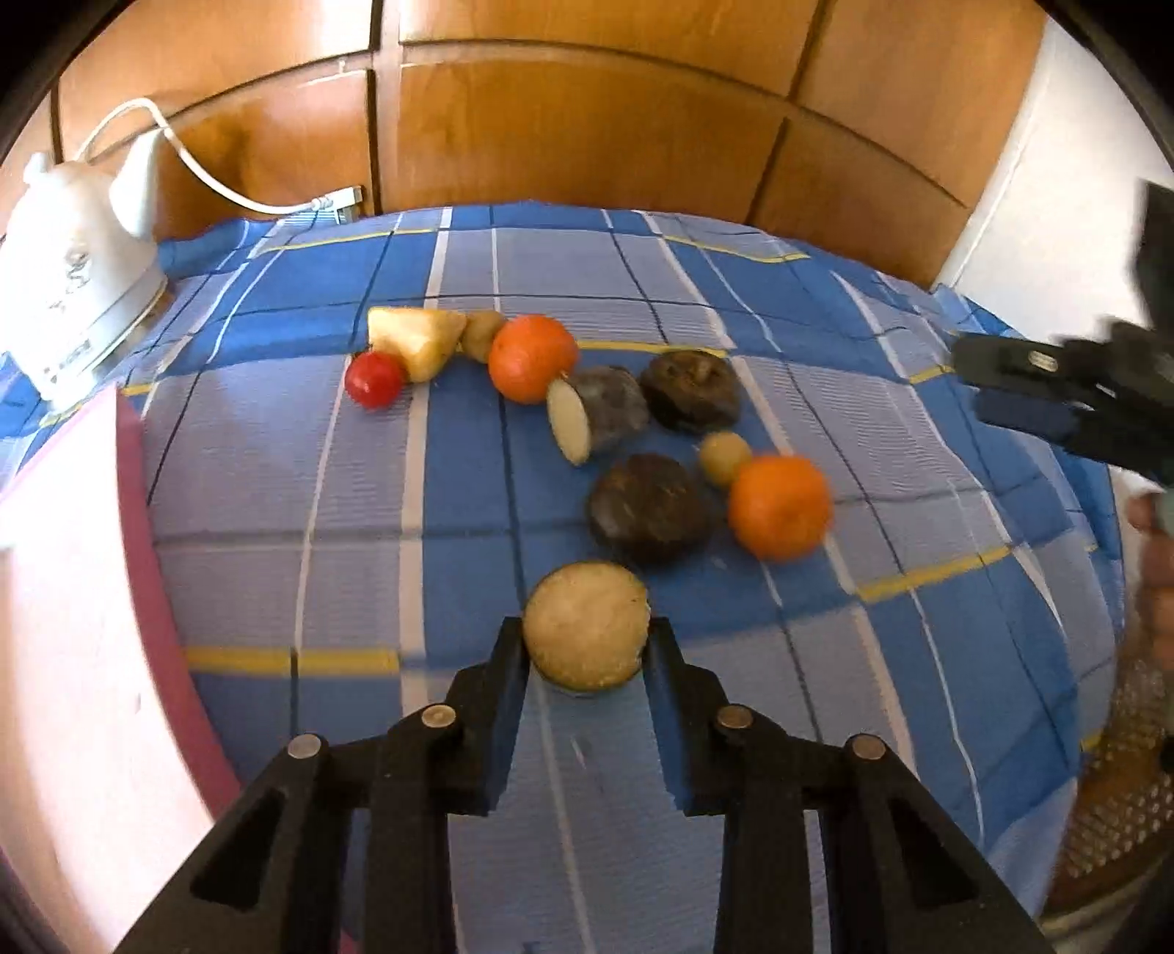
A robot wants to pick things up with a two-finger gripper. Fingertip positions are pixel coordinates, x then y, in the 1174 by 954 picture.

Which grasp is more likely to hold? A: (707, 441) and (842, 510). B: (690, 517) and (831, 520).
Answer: B

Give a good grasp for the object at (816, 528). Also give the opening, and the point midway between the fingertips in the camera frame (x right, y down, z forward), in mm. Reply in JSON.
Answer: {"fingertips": [[690, 478], [837, 557]], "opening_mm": 70, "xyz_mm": [73, 3, 168]}

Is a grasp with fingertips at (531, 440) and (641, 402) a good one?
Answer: Yes

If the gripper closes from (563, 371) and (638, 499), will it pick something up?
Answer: No

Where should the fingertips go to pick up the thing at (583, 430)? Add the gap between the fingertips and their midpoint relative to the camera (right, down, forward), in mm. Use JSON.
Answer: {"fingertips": [[508, 443], [671, 414]], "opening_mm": 73, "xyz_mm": [5, -34, 180]}

